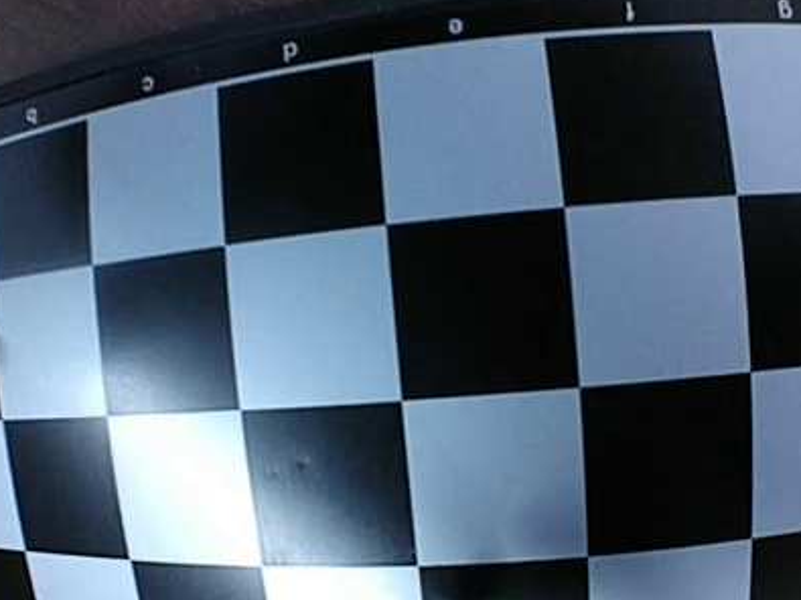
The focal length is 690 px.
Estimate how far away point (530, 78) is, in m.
0.12
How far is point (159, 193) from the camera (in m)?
0.13
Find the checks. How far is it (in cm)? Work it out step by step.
Pixel: (487, 305)
Edge pixels: (395, 312), (571, 298)
Apparent size = sqrt((571 - 395)^2 + (312 - 298)^2) = 177 px
Actual size: about 3.1 cm
Distance from the camera = focal length * actual size / apparent size = 690 * 3.1 / 177 = 12.1 cm
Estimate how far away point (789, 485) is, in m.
0.11
